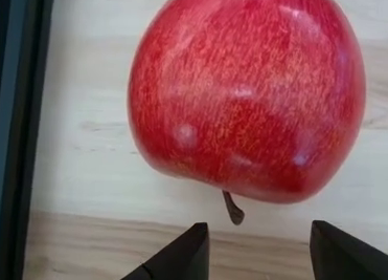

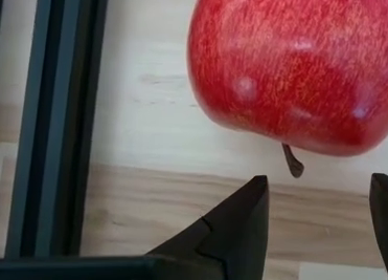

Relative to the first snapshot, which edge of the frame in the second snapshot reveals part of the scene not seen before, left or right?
left
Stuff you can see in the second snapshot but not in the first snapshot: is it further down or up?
down
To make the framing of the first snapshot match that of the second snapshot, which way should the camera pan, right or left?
left
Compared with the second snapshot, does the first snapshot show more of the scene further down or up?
up
